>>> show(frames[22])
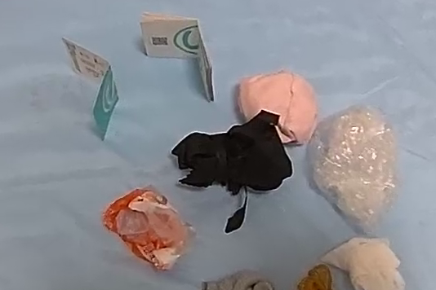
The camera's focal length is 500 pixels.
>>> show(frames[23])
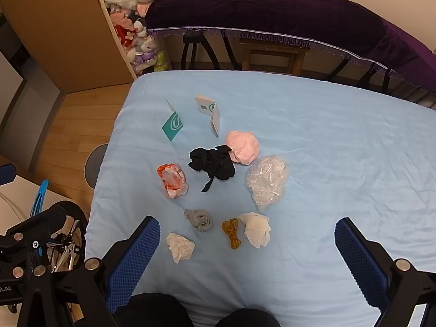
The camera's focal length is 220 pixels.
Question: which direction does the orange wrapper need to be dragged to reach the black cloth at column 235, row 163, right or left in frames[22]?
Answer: right

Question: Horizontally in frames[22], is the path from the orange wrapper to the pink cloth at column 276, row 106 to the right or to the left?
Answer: right

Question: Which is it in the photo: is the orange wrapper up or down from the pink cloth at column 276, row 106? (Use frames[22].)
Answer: down

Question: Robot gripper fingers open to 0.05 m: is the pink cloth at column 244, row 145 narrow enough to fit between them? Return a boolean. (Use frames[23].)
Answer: false

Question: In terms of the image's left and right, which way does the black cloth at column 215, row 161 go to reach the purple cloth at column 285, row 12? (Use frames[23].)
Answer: right

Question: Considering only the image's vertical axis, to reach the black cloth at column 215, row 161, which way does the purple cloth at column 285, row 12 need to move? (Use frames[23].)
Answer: down

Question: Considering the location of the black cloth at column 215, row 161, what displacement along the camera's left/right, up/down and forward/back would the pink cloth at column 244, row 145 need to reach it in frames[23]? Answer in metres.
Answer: 0.066 m left, 0.039 m down, 0.043 m back

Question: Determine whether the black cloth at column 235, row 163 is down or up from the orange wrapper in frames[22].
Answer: up

